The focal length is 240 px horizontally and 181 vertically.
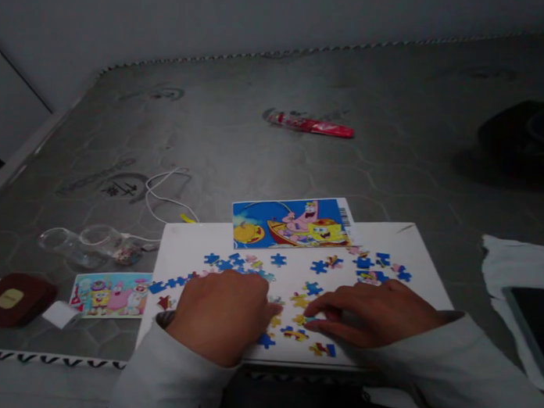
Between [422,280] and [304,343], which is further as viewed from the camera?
[422,280]

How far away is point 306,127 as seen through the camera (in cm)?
75.8

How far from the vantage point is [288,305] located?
0.880ft

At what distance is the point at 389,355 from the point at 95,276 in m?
0.446

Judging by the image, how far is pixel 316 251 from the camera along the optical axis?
323mm

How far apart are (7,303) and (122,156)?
21.00 inches

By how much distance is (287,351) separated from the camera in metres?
0.232

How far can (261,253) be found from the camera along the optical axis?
12.32 inches

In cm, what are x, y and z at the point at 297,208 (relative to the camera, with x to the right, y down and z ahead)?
(3.6, 1.1, 37.1)

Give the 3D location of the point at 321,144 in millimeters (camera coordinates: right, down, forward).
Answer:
(121, -198, 732)

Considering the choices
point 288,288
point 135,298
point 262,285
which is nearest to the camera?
point 262,285

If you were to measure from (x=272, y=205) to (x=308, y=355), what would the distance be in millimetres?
248

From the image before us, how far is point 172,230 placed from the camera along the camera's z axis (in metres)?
0.325

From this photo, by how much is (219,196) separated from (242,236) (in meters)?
0.254

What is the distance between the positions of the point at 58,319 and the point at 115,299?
0.097 metres

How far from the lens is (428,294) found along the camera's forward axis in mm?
298

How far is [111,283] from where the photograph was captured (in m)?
0.355

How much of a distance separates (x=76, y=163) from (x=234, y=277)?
694 mm

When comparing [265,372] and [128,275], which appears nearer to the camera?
[265,372]

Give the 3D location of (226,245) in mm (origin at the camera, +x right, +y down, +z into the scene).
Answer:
(-59, 73, 315)

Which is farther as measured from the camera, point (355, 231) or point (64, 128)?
point (64, 128)

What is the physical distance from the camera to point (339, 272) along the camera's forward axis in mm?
306

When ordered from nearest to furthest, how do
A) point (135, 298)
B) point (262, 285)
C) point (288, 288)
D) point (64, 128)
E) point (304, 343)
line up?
point (262, 285), point (304, 343), point (288, 288), point (135, 298), point (64, 128)
